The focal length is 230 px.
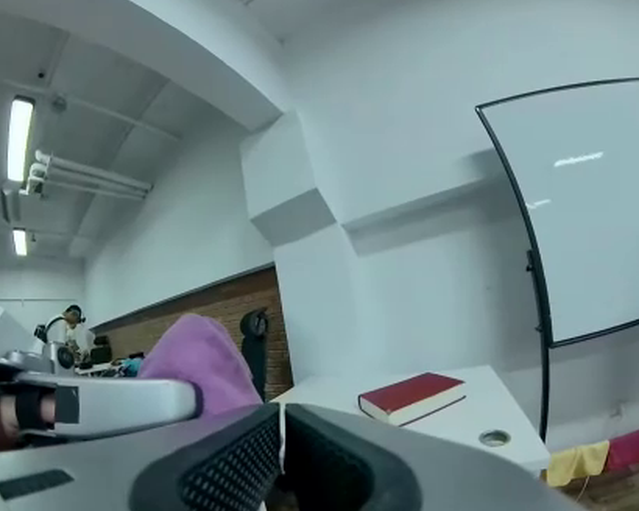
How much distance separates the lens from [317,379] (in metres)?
1.00

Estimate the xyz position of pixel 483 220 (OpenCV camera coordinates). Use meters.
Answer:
(0.750, -0.171, 0.989)

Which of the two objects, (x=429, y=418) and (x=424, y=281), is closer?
(x=429, y=418)

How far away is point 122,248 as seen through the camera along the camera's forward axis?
2467mm

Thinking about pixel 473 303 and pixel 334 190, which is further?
pixel 334 190

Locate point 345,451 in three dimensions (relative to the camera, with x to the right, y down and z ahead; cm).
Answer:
(1.1, 6.6, 6.5)

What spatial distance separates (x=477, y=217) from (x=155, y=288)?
2.55 meters

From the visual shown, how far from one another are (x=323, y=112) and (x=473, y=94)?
0.77 meters

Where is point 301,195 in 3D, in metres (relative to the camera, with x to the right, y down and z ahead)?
(-0.077, -0.270, 1.049)

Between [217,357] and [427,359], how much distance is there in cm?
112.4

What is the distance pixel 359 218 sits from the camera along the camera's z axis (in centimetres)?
111.3

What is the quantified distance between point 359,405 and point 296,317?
0.59 meters

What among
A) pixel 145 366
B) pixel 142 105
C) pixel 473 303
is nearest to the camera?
pixel 145 366

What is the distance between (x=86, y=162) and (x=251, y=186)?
2447mm

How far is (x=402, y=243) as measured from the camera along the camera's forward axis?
3.746ft

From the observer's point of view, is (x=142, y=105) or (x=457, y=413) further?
(x=142, y=105)

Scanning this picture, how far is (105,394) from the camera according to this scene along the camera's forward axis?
0.248 feet

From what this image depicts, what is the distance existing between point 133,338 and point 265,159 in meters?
2.90

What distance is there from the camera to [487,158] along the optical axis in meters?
0.88

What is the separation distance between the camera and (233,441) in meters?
0.07

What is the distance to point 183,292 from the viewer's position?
1.71 metres

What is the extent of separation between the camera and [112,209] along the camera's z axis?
2.63 m

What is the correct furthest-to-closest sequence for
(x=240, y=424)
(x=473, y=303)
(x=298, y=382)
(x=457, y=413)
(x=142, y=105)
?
1. (x=142, y=105)
2. (x=298, y=382)
3. (x=473, y=303)
4. (x=457, y=413)
5. (x=240, y=424)
